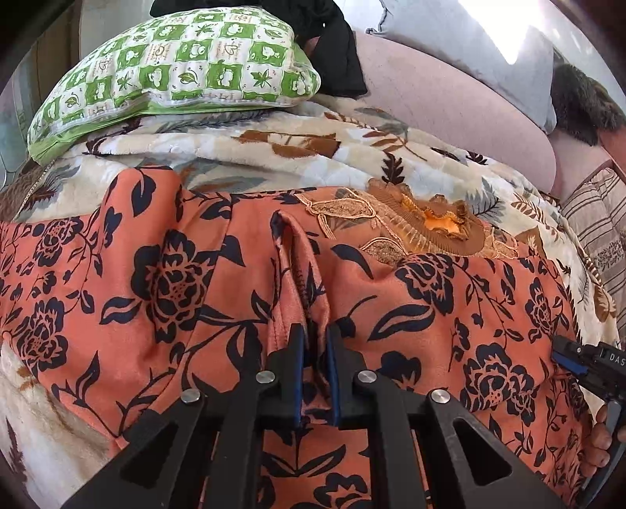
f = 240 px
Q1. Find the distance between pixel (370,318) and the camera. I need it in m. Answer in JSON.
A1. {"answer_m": 0.117}

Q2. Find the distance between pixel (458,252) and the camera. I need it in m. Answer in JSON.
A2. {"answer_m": 0.205}

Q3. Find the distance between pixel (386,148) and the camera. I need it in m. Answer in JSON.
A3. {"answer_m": 0.313}

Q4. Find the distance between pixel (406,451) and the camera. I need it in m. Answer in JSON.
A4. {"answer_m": 0.045}

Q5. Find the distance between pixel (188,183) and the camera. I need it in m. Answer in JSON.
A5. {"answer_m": 0.202}

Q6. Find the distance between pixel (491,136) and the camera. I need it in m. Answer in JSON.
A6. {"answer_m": 0.355}

